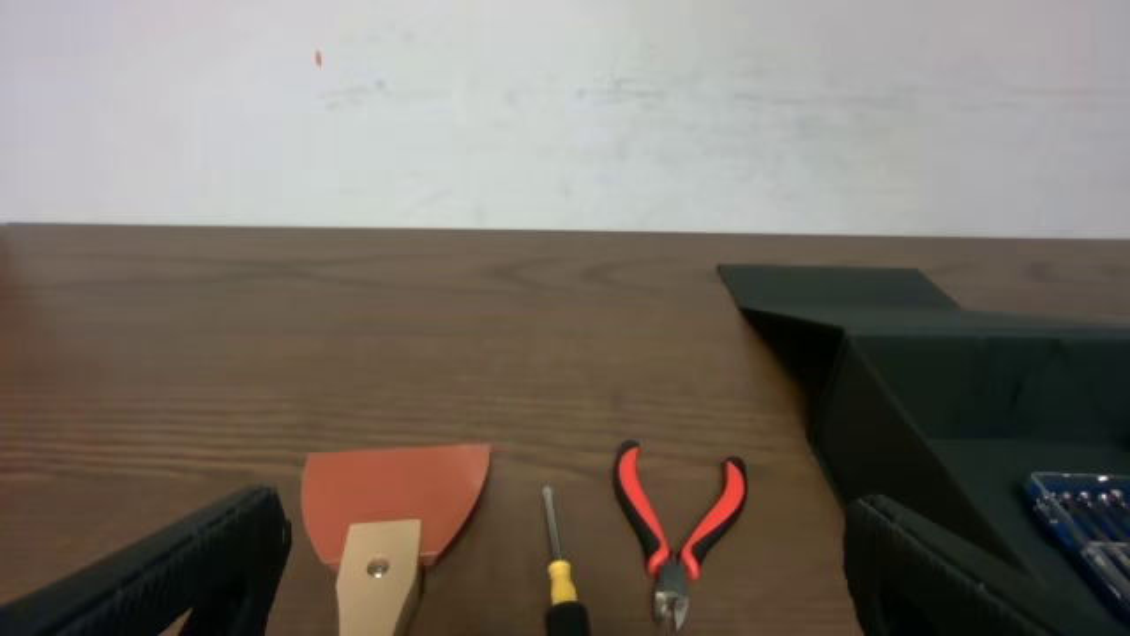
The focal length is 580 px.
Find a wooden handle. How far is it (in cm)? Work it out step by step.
Pixel: (378, 571)
Endpoints: (338, 577), (419, 577)
Apparent size = 419 - 338 = 81 px
True size ≈ 3.5 cm
Distance = focal length × true size / apparent size = 580 × 3.5 / 81 = 25.1 cm
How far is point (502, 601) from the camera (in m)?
0.259
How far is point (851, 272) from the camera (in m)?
0.553
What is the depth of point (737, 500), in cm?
30.5
